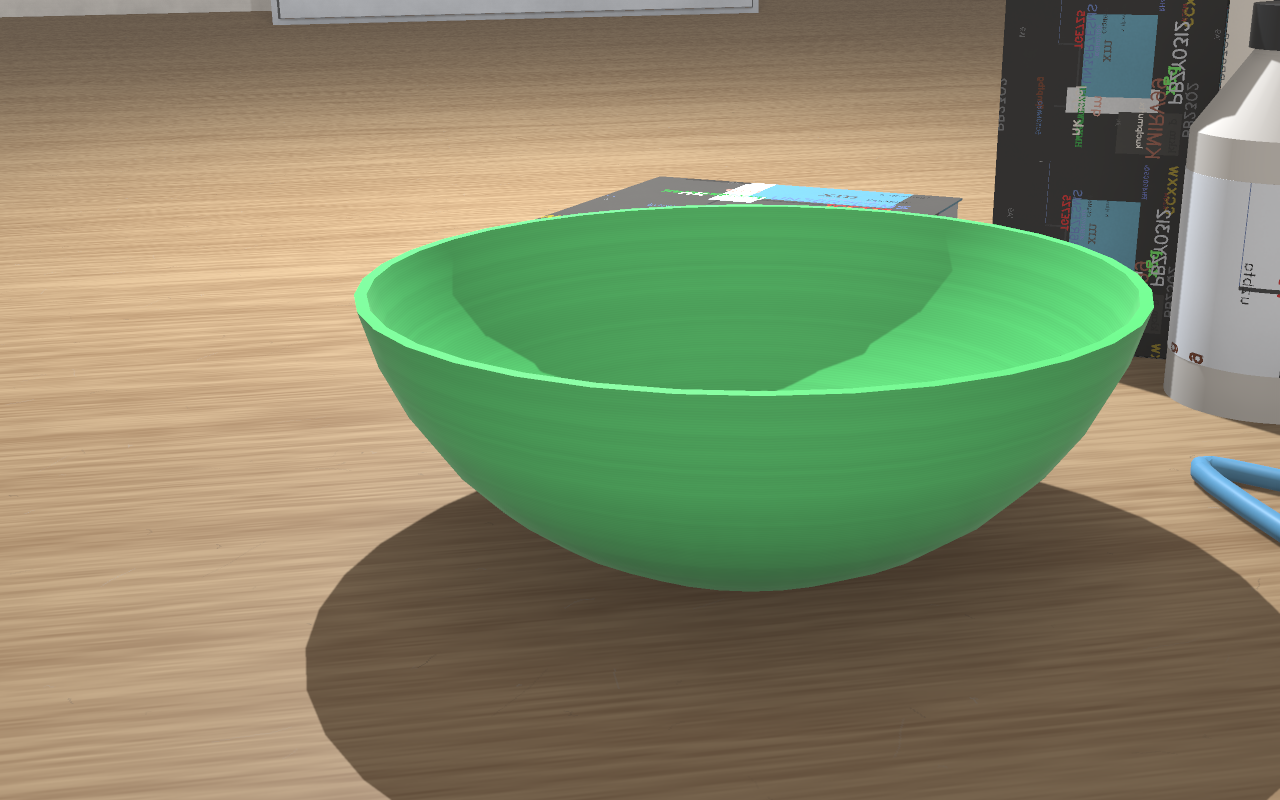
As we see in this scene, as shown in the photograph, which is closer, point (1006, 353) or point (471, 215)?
point (1006, 353)

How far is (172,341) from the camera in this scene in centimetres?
55.9

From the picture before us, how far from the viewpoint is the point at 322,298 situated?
620mm

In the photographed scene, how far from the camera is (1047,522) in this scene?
0.38 m

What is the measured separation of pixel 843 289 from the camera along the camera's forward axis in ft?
1.46

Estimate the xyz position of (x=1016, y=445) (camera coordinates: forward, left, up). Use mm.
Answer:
(298, -77, -9)

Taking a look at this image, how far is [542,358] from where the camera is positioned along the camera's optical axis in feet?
1.40

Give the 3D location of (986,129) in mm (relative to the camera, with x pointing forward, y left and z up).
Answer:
(1079, -257, 200)

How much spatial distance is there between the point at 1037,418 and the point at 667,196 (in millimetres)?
424

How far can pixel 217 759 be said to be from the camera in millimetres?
278

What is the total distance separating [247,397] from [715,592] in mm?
215

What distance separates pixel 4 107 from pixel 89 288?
0.77m

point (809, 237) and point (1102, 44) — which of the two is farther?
point (1102, 44)

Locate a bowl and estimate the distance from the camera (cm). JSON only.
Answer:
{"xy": [752, 329], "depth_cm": 44.7}

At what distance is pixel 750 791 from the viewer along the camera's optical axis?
0.27 meters

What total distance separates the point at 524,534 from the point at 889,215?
5.97 inches

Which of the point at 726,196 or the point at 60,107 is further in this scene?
the point at 60,107

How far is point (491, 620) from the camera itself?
0.33 meters
